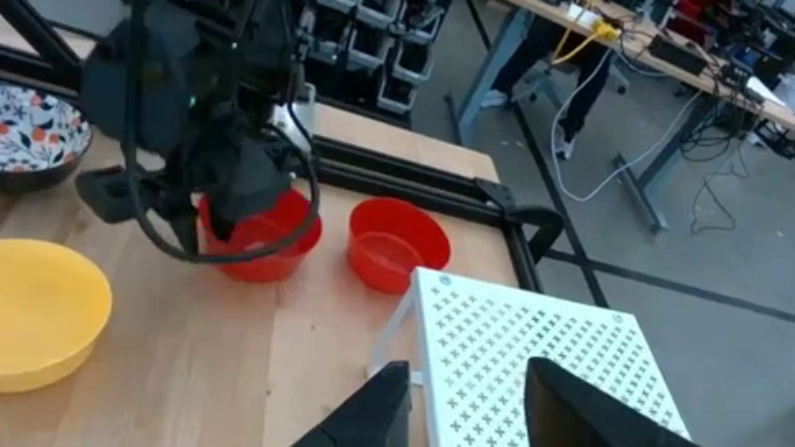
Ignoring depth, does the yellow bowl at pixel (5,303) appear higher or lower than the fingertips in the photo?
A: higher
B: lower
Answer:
A
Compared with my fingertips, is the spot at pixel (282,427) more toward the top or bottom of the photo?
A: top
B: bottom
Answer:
B
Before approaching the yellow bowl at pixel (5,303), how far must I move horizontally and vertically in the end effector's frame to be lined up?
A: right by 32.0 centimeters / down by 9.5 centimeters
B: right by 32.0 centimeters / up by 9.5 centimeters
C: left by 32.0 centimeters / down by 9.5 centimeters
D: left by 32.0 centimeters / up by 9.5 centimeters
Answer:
C
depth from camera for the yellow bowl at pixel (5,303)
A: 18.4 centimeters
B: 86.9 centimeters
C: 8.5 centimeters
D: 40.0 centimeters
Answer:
D
